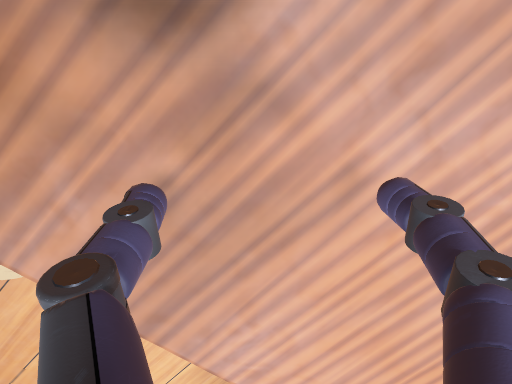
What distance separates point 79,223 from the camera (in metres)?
0.19

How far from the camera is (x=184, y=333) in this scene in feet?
0.77

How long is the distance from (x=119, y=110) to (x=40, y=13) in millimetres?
49

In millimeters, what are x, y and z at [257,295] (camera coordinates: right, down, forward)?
(1, 69, 223)

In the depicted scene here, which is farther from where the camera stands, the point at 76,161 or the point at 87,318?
the point at 76,161

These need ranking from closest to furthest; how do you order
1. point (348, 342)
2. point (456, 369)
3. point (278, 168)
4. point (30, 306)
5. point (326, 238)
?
point (456, 369), point (278, 168), point (326, 238), point (348, 342), point (30, 306)

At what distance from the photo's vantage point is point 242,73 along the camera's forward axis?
6.29 inches

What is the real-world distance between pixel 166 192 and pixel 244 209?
0.04 metres

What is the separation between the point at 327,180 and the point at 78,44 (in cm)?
14.0

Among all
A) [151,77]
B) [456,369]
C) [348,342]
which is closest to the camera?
[456,369]

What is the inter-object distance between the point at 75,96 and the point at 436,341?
0.969ft

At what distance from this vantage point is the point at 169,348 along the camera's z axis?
239mm

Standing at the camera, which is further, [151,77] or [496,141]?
[496,141]

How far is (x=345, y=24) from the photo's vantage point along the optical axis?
0.504ft

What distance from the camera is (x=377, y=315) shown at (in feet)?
0.79

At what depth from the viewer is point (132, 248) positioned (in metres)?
0.10

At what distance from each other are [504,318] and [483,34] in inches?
5.89

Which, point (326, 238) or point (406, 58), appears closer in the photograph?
point (406, 58)

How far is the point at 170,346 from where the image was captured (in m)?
0.24

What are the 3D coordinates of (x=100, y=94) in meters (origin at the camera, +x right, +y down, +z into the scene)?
(-0.074, -0.046, 0.159)

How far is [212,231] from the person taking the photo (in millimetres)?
198

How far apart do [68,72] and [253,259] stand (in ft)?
0.46

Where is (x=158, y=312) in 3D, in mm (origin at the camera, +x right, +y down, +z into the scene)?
(-65, 81, 223)
